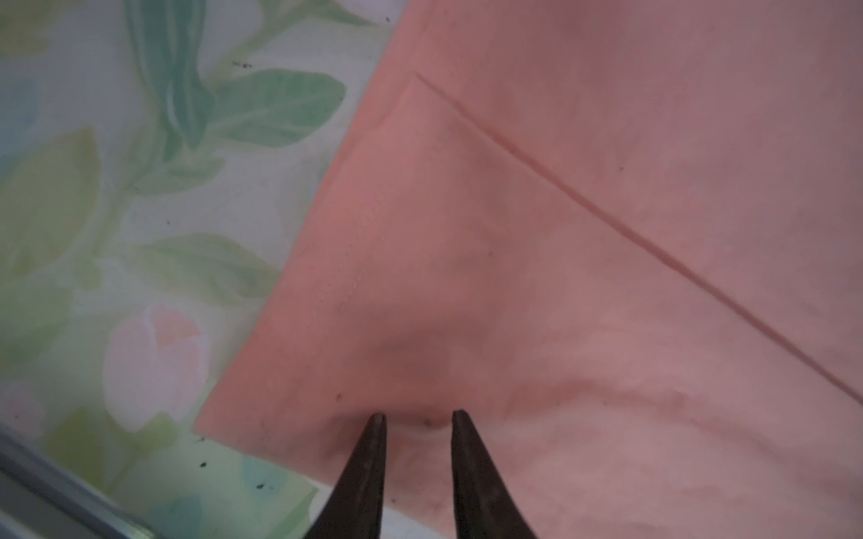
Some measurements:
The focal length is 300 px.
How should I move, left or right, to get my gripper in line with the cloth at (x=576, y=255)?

right

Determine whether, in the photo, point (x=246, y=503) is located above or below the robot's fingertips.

below

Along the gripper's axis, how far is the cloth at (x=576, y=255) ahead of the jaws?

around 3.4 cm

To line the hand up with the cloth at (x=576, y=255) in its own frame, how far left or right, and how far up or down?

right by 5.6 cm, up by 4.1 cm

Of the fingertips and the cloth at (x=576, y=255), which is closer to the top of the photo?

the cloth at (x=576, y=255)

